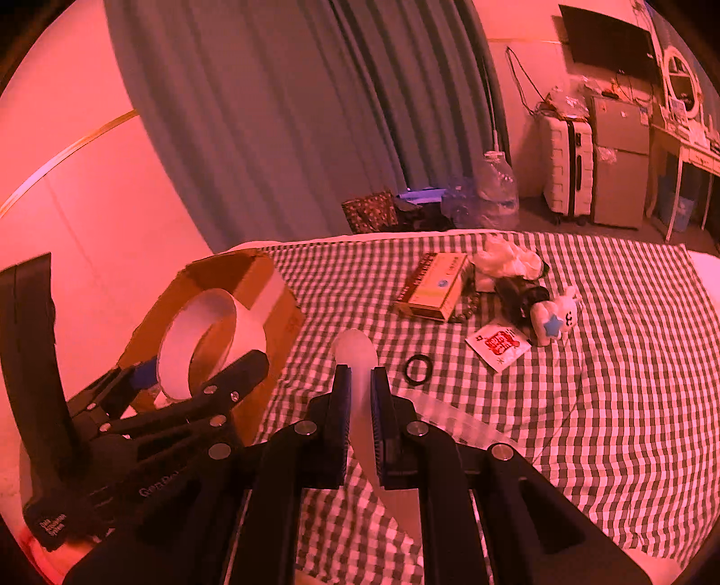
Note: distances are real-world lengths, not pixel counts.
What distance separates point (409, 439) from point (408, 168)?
About 205.4cm.
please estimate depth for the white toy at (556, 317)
About 24.8cm.
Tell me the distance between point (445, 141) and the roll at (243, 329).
About 193.6cm.
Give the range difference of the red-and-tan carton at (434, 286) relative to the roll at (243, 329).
About 20.0cm.
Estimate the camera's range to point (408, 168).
About 183.4cm.
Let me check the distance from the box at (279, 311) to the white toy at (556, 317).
About 35.1cm.
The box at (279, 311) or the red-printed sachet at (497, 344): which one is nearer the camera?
The red-printed sachet.
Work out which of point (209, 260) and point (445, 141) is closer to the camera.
Point (209, 260).
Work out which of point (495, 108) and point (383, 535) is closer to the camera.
Point (383, 535).
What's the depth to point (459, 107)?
About 138.3cm.
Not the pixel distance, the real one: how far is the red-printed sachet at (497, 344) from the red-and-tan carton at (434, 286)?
About 11.1cm.
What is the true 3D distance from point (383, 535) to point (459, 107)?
About 198.8cm.
